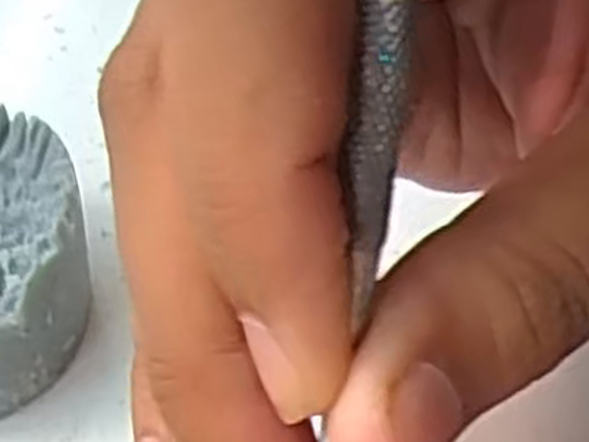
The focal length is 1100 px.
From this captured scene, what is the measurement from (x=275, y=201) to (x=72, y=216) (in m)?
0.09

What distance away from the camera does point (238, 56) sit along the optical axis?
0.09 metres

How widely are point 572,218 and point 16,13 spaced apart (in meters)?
0.17

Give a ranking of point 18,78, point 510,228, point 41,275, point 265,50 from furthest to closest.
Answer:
1. point 18,78
2. point 41,275
3. point 510,228
4. point 265,50

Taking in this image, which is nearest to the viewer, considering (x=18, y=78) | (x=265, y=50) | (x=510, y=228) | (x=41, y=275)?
(x=265, y=50)

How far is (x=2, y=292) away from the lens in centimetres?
18.5

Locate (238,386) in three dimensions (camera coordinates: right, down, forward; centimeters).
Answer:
(-0.5, 1.5, 10.2)

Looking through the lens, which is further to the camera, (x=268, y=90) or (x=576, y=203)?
(x=576, y=203)

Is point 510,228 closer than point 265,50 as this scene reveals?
No

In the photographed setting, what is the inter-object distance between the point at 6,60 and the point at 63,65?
0.043 feet

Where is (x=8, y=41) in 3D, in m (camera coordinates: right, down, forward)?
(-0.065, -0.041, 0.244)

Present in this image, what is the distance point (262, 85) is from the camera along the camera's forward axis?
0.09m

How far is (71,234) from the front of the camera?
6.80 inches

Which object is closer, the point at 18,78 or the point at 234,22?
the point at 234,22

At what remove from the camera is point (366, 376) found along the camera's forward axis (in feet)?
0.32

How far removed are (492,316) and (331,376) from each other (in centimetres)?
1.7

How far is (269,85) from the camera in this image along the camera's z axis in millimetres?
88

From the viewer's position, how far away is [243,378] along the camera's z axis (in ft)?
0.33

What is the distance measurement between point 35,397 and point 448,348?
100mm

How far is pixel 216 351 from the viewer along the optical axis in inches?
4.01

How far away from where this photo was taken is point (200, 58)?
9.0 cm

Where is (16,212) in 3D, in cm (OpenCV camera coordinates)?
(-4.9, -0.1, 18.9)
